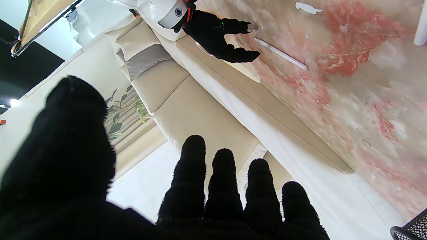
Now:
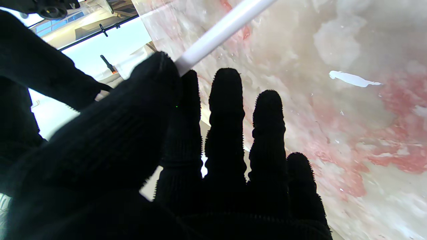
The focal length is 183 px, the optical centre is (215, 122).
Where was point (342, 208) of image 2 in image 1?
[321, 117]
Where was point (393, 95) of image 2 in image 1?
[329, 19]
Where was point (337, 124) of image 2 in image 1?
[306, 46]
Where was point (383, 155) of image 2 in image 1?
[332, 66]
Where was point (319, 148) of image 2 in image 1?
[300, 69]
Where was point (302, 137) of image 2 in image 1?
[289, 61]
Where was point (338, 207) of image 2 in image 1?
[318, 117]
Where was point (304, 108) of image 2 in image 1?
[286, 35]
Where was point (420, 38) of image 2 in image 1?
out of view
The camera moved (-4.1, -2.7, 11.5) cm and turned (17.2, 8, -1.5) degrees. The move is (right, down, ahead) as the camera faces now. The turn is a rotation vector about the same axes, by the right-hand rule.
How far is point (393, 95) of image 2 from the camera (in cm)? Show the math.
Match in image 1: (329, 19)
Lens distortion: small
Without the rotation = (329, 19) rotated by (-17.2, -8, 1.5) degrees = (288, 89)
Parallax in x = 288 - 393 = -105 px
Pixels from centre = 288 - 215 = 73 px
Depth = (focal length * move right - pixels from centre * move ahead) / parallax = (183 * (-4.1) - 73 * 11.5) / (-105) = (-750.3 - 839.5) / (-105) = -1589.8 / (-105) = 15.1 cm
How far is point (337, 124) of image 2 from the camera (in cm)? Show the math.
Match in image 1: (306, 46)
Lens distortion: small
Without the rotation = (306, 46) rotated by (-17.2, -8, 1.5) degrees = (272, 109)
Parallax in x = 272 - 337 = -65 px
Pixels from centre = 272 - 215 = 57 px
Depth = (focal length * move right - pixels from centre * move ahead) / parallax = (183 * (-4.1) - 57 * 11.5) / (-65) = (-750.3 - 655.5) / (-65) = -1405.8 / (-65) = 21.6 cm
